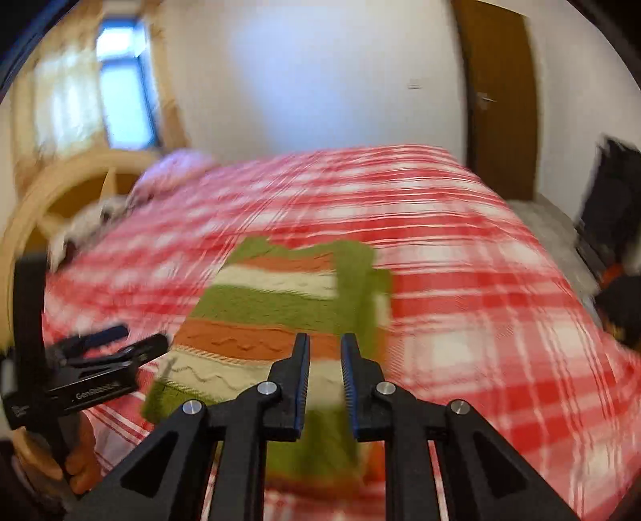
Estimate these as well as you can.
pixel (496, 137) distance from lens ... 149.1 centimeters
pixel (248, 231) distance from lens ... 47.4 centimeters
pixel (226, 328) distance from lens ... 21.5 centimeters
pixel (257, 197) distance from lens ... 65.9 centimeters
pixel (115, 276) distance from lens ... 46.6 centimeters
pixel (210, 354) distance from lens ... 19.1 centimeters
